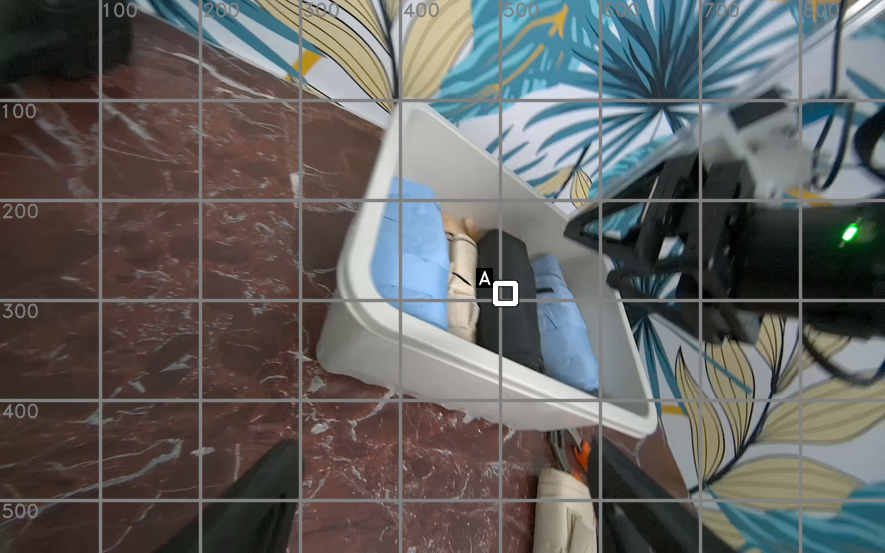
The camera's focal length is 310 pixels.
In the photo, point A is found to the right of the gripper.
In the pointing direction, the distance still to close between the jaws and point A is 17.7 cm.
